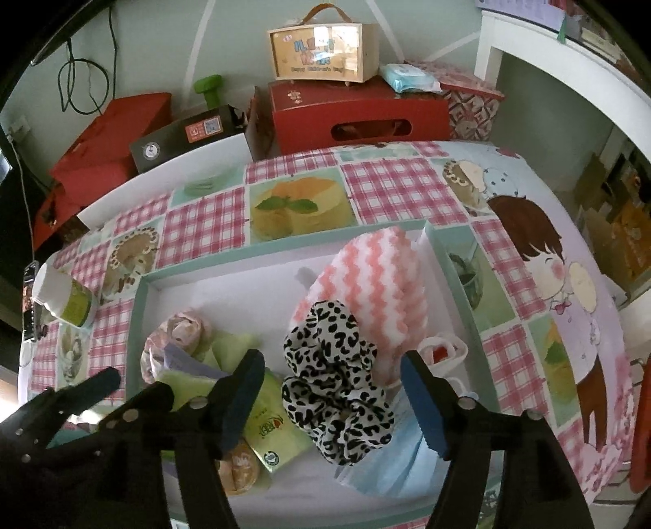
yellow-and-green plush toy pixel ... No yellow-and-green plush toy in this image.
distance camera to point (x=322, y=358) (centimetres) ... 12.9
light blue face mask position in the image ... (x=391, y=460)
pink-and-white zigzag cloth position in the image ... (x=374, y=281)
